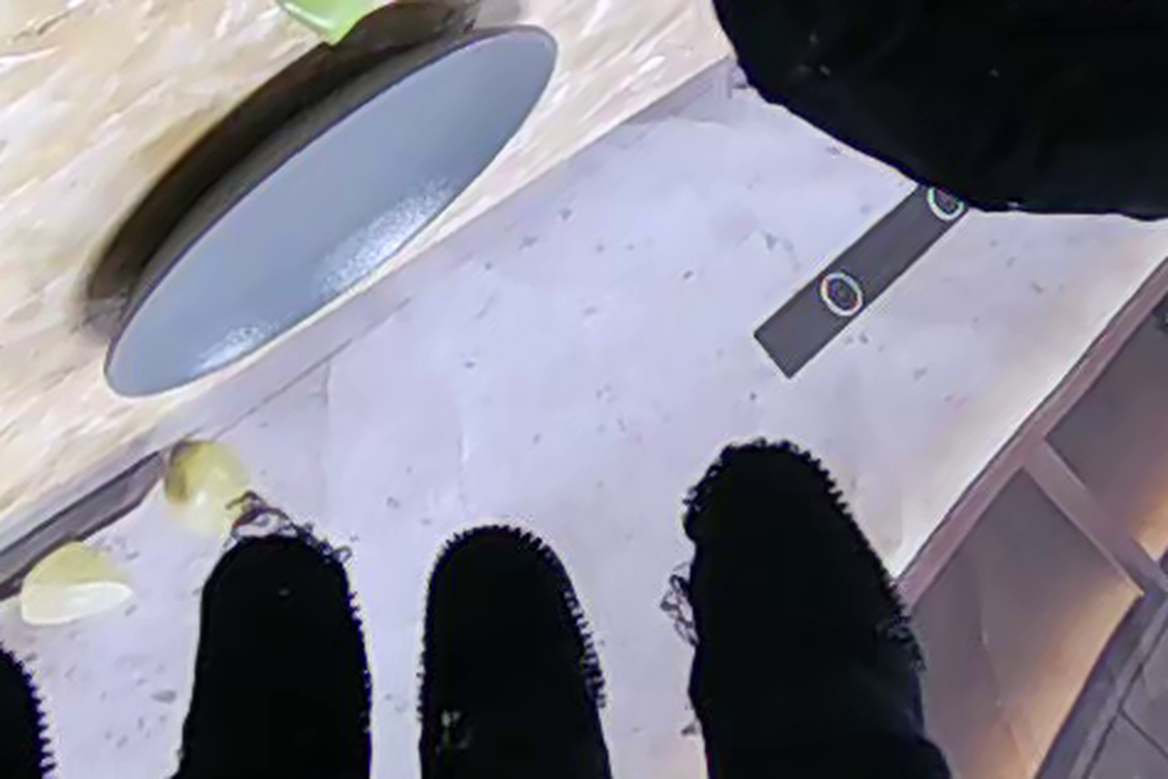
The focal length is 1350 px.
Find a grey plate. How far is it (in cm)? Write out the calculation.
Position in the image: (348, 181)
Edge pixels: (106, 371), (545, 32)
Size in pixels = √((545 - 106)² + (371 - 32)²) = 555 px
Actual size ≈ 17.0 cm
Depth = focal length · actual size / size in pixels = 1350 · 17.0 / 555 = 41.4 cm
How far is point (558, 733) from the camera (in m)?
0.120
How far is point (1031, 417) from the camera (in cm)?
85.7
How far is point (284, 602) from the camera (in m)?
0.123
